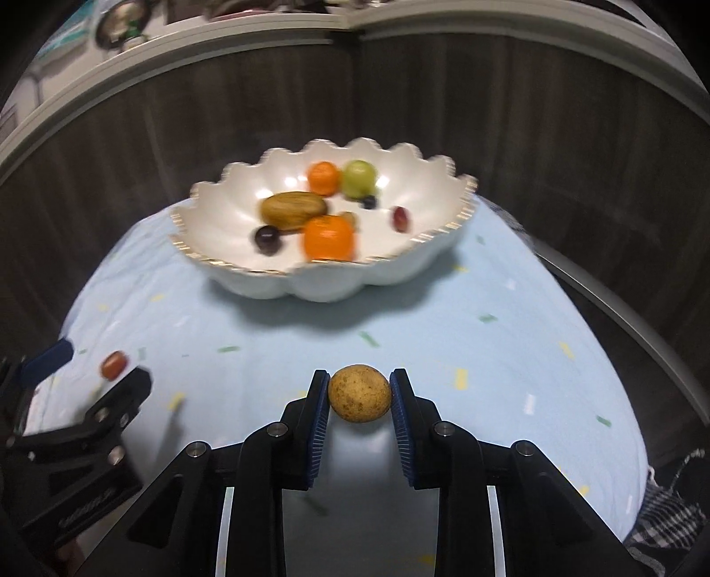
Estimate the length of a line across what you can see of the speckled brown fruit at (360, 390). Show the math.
Real size ≈ 2.5 cm
Edges: (360, 364), (360, 423)
Apparent size = 423 - 364 = 59 px
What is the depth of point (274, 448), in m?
0.065
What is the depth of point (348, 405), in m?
0.102
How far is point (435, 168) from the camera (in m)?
0.272
